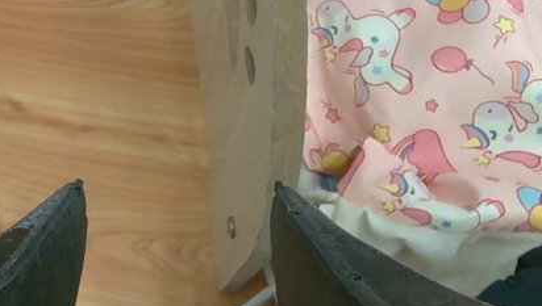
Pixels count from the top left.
**Compute the depth of the surface at (x=119, y=180) in camera coordinates.**
About 15.8 in

**Relative to the camera, is the surface at (x=144, y=271) farther off than the surface at (x=320, y=141)? Write 1 for yes and 0 for no.**
1

**how far behind the surface at (x=342, y=54), depth-wise, is the surface at (x=36, y=107)?**
About 3.7 in

**depth from camera for the surface at (x=359, y=135)**
About 12.3 in

**I want to know how far the surface at (x=420, y=218) is from the camera.**
About 11.0 in

**dist the surface at (x=342, y=54) to the surface at (x=119, y=180)?**
About 7.4 in

